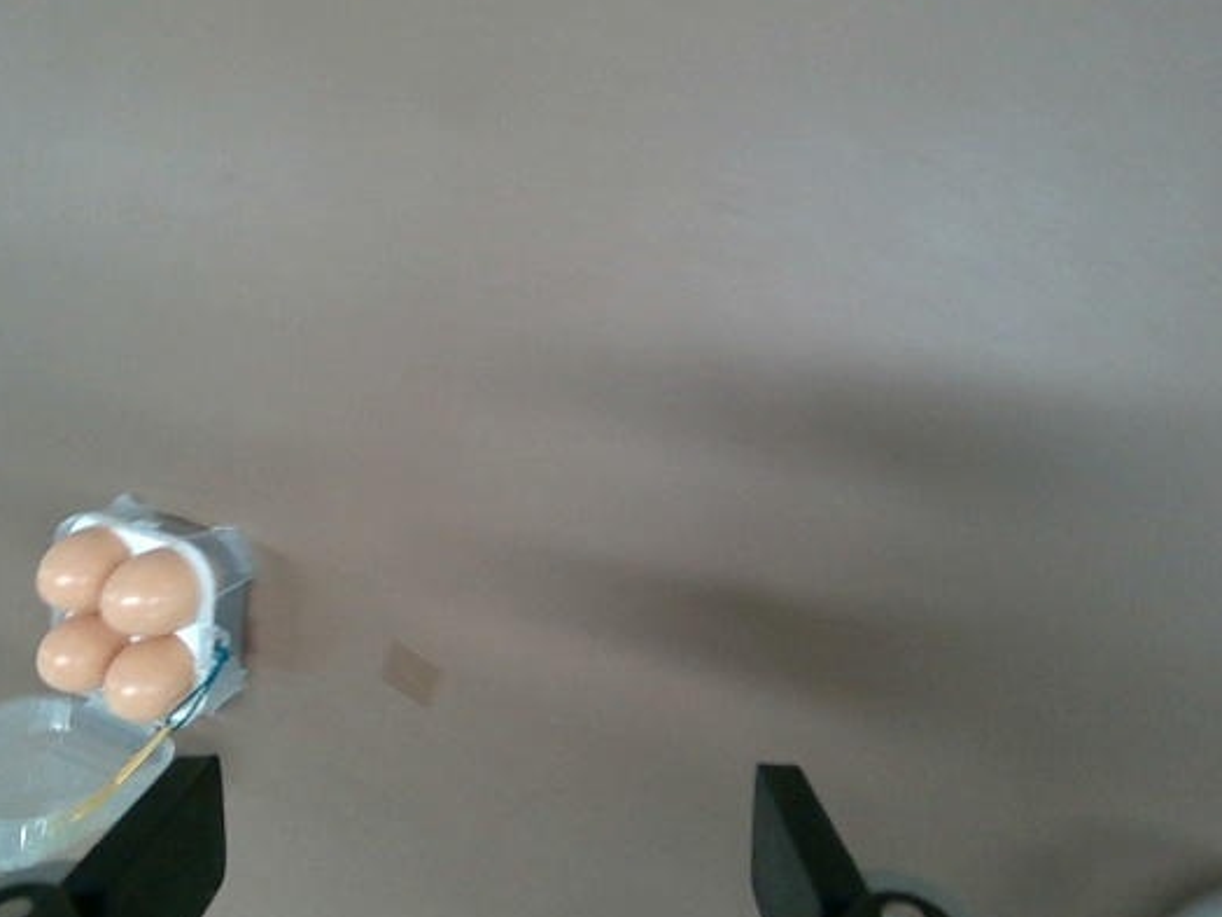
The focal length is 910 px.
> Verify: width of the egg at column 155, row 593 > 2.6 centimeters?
yes
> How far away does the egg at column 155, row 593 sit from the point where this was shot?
About 42.9 centimeters.
